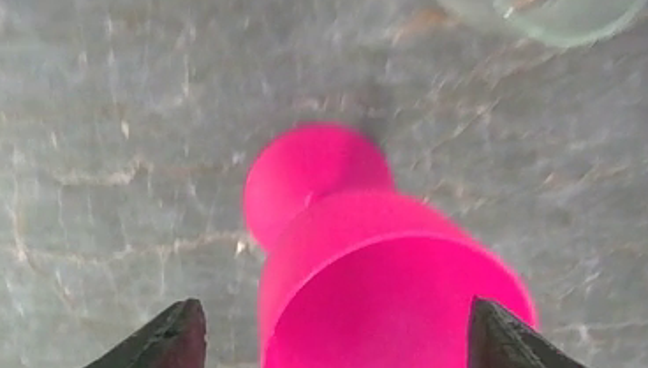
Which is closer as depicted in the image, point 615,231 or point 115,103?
point 115,103

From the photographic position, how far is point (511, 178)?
39.0cm

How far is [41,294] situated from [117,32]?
0.434ft

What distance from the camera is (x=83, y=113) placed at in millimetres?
351

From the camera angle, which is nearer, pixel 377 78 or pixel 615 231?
pixel 377 78

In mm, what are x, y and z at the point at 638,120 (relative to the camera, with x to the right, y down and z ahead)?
(163, -32, 392)

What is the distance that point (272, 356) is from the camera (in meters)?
0.227

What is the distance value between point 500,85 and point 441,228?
0.579 ft

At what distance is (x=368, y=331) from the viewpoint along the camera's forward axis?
0.241 metres

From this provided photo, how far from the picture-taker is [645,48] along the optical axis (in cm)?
38.2

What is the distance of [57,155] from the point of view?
0.354m

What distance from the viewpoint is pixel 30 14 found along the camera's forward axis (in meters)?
0.337

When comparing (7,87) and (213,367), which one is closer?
(7,87)

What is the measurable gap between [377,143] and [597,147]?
117 mm

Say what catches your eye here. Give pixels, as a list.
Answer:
- pink glass (374, 312)

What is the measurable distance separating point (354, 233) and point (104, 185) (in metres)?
0.180

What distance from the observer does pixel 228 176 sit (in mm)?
368

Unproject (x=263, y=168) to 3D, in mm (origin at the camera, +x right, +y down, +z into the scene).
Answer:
(-28, -7, 363)
